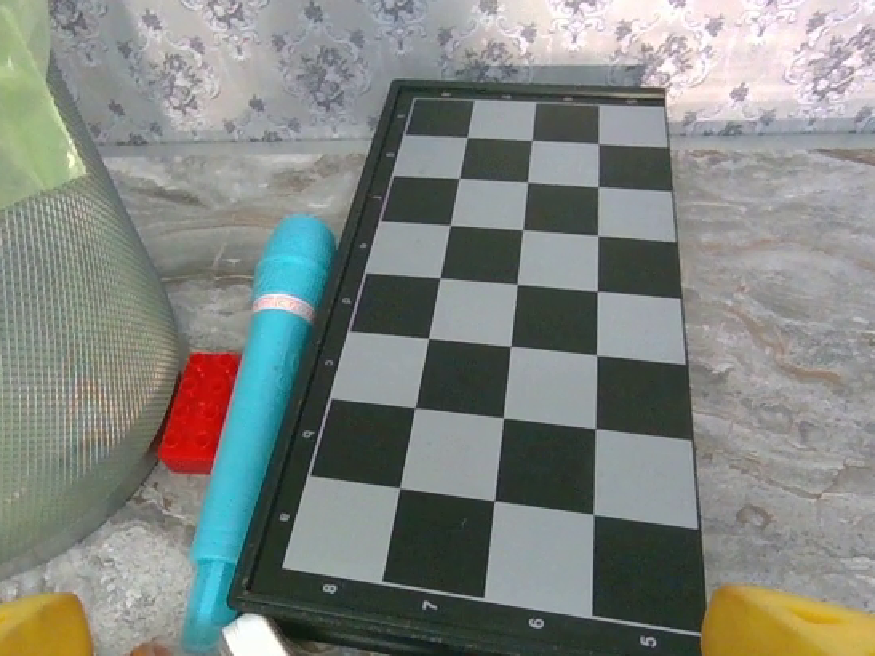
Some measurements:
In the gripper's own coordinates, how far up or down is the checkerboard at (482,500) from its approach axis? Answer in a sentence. Shift 0.081 m down.
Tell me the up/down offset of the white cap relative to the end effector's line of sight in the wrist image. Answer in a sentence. Moving 0.115 m down aligns it.
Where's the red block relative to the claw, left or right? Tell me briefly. Hmm, left.
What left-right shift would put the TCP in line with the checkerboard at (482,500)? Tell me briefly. Roughly 0.037 m to the right for the checkerboard.
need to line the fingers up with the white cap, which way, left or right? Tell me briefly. The white cap? left.
